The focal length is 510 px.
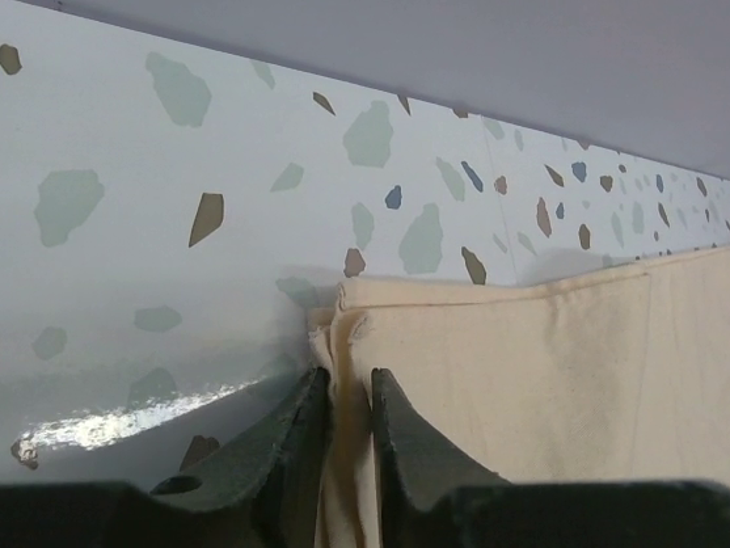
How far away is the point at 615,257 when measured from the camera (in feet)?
0.974

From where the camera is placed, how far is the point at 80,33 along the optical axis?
135mm

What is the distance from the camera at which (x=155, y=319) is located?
0.424 feet

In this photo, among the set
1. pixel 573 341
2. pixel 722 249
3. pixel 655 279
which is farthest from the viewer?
pixel 722 249

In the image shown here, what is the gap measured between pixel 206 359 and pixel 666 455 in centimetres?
25.9

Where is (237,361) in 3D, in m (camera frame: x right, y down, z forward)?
(-0.035, 0.024, 0.140)

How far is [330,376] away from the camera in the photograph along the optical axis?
15.0 cm

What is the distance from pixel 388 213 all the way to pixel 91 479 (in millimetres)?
124

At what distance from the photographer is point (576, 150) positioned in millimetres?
296

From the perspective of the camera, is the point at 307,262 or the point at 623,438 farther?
the point at 623,438

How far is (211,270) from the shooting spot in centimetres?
14.2

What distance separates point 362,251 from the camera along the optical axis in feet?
0.579

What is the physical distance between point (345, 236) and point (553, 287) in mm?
116

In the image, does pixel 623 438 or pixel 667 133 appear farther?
pixel 667 133

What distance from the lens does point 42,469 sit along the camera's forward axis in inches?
4.22

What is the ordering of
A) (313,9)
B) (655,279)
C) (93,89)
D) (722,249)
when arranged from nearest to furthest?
(93,89) < (313,9) < (655,279) < (722,249)

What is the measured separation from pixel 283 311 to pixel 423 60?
10.9 cm

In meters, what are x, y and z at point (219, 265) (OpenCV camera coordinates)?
(-0.040, -0.002, 0.143)

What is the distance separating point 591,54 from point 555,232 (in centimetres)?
8.6

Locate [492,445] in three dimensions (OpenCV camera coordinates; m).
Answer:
(0.048, 0.064, 0.188)

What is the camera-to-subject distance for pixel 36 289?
0.115 metres

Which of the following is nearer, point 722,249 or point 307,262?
point 307,262

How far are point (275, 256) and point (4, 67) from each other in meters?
0.079
